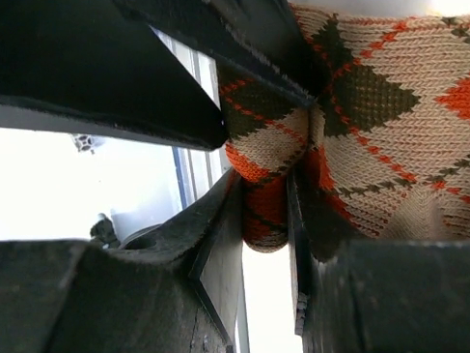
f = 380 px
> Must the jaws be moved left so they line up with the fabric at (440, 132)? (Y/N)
N
